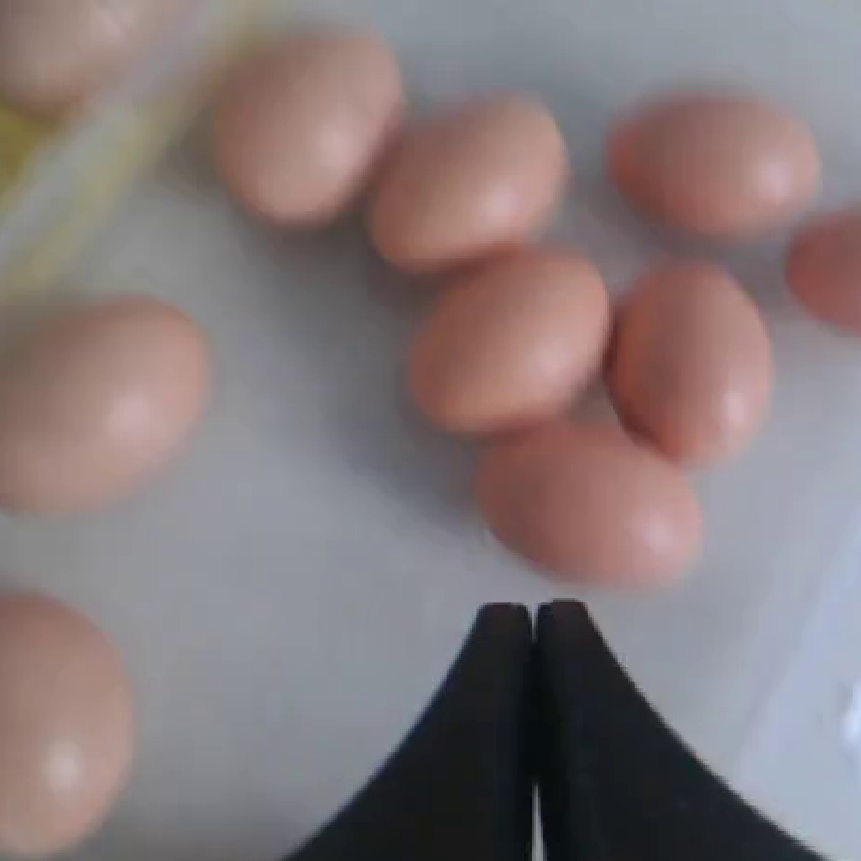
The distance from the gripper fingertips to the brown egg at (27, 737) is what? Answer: Approximately 4.9 in.
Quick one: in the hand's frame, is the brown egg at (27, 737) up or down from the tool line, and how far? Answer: Down: 2.0 in.
